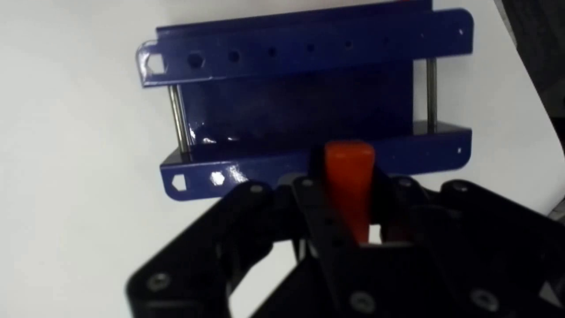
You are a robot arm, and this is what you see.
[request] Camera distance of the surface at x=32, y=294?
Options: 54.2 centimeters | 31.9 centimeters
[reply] 31.9 centimeters
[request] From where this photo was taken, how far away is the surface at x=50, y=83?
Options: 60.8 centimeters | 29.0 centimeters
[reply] 29.0 centimeters
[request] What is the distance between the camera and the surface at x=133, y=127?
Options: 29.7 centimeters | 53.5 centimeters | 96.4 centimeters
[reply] 29.7 centimeters
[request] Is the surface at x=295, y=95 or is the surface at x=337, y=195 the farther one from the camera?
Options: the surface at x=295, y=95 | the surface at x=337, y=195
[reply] the surface at x=295, y=95
